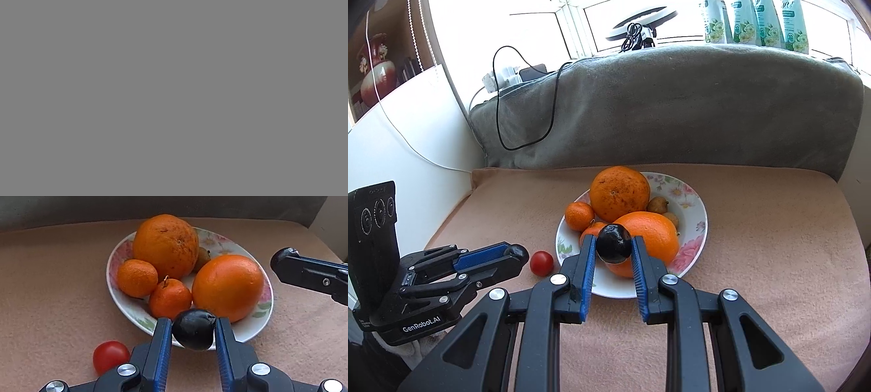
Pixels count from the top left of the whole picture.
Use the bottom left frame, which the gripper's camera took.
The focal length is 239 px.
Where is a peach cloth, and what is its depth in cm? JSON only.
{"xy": [4, 308], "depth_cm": 18.1}
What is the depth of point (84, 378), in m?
0.164
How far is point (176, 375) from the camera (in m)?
0.188
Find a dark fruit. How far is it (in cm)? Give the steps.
Pixel: (193, 329)
Edges: (190, 349), (196, 309)
Span in pixels = √((196 − 190)² + (349 − 309)²) = 40 px
Physical span ≈ 2.1 cm
Depth = focal length × physical span ÷ span in pixels = 239 × 2.1 ÷ 40 = 12.5 cm
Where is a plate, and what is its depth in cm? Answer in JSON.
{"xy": [254, 327], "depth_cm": 21.6}
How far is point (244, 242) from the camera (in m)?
0.368
